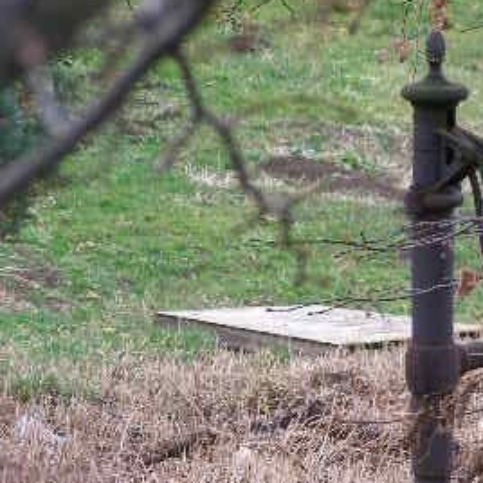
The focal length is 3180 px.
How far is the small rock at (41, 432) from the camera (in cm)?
1203.2
